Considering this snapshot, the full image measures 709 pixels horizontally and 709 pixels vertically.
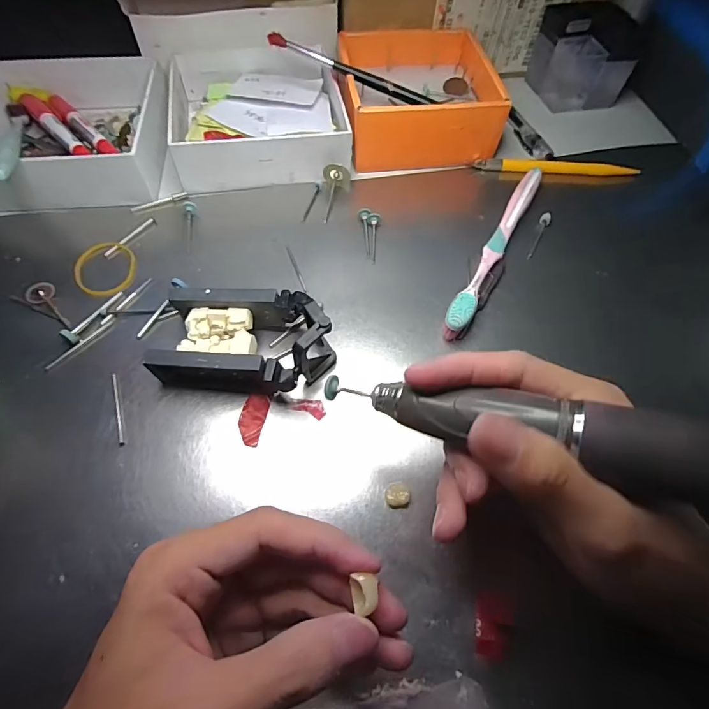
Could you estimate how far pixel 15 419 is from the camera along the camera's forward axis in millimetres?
322

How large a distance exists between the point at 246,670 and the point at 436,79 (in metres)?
0.443

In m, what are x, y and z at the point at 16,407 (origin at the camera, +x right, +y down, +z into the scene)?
(-0.254, 0.040, 0.321)

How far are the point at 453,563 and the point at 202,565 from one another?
117mm

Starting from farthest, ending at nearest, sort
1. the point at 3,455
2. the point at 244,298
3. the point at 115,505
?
1. the point at 115,505
2. the point at 3,455
3. the point at 244,298

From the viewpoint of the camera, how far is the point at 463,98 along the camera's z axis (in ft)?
1.194

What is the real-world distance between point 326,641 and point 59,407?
337 millimetres

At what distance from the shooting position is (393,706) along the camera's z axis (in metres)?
0.174

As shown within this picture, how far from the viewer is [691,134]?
38.0cm

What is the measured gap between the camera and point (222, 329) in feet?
0.800

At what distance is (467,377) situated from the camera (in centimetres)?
15.6

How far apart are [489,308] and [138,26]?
1.218ft

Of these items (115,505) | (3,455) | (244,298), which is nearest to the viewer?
(244,298)

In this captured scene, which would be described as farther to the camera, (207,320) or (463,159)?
(463,159)

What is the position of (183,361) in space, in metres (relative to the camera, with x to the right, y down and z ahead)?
(-0.088, 0.004, 0.220)

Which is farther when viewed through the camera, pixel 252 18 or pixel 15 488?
pixel 252 18

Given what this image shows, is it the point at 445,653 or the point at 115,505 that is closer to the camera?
the point at 445,653

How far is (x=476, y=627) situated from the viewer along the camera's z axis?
190mm

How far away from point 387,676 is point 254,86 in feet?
1.395

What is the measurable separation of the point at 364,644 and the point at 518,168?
352mm

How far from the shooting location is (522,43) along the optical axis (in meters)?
0.410

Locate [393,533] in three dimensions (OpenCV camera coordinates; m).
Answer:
(0.019, 0.088, 0.209)

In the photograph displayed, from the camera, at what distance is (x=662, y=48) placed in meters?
0.391
